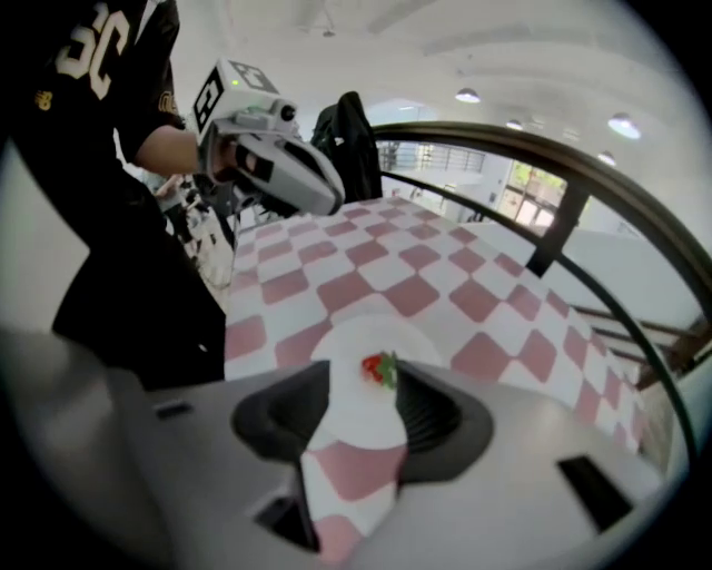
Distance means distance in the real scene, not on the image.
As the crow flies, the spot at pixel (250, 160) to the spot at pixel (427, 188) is 63.7cm.
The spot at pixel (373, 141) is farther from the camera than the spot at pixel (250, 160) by 43.3cm.
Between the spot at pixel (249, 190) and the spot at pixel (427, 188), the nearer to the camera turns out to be the spot at pixel (249, 190).
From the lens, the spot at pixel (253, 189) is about 14.7cm away.
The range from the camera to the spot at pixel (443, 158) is 457.3cm.
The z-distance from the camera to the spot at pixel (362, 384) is 16.4cm.
